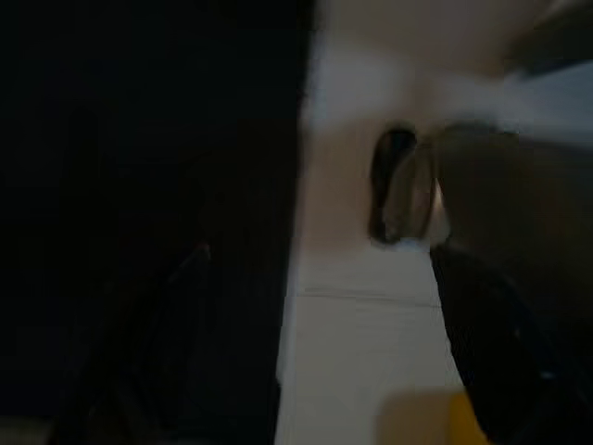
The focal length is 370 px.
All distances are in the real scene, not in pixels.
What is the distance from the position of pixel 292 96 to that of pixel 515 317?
19.71 inches

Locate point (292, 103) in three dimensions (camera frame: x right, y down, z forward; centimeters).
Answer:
(-0.6, -17.1, 52.9)

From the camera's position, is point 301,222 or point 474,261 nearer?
point 474,261

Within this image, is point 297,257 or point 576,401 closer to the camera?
point 576,401

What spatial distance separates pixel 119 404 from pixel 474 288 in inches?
2.92

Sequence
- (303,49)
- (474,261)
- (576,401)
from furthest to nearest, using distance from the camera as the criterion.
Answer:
(303,49) > (474,261) > (576,401)

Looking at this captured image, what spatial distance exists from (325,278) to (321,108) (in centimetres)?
25.8

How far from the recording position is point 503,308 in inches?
2.87

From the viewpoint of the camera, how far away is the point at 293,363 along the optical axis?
23.61 inches

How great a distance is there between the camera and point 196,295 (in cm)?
9.4

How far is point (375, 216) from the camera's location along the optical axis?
576mm

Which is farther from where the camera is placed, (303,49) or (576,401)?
(303,49)

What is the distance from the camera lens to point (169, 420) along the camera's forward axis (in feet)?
0.24

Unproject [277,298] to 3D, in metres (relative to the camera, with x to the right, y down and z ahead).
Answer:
(-0.030, 0.118, 0.580)

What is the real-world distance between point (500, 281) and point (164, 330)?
0.07 m

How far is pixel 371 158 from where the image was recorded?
559mm

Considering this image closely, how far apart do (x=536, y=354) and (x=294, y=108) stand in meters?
0.51

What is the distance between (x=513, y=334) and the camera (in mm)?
69

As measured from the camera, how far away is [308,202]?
560mm

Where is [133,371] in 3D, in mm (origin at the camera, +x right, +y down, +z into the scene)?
(-28, 25, 63)

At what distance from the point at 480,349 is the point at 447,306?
0.02m

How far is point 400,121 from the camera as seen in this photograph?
557mm

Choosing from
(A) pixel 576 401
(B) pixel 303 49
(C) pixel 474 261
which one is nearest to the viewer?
(A) pixel 576 401
